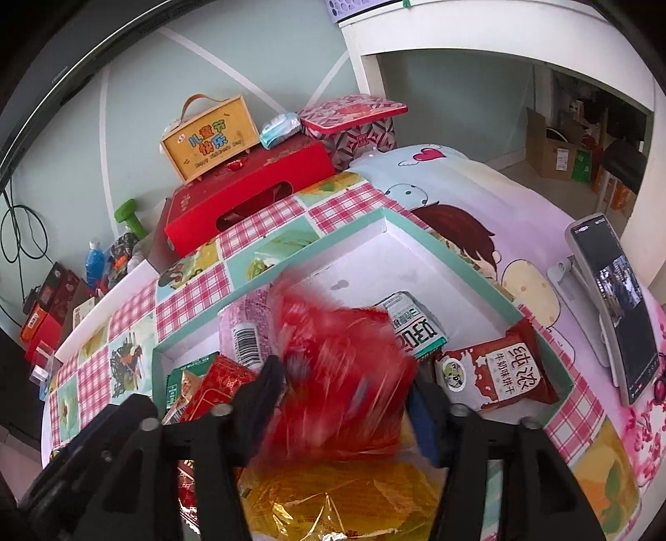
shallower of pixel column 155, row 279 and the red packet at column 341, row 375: the red packet at column 341, row 375
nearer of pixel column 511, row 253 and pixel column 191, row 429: pixel column 191, row 429
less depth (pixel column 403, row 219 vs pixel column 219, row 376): pixel column 219, row 376
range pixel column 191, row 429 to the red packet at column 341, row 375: 0.06 m
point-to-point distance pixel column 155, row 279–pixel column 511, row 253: 0.47 m
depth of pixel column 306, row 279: 0.25 m
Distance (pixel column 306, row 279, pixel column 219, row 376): 0.13 m
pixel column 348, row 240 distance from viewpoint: 0.25 m
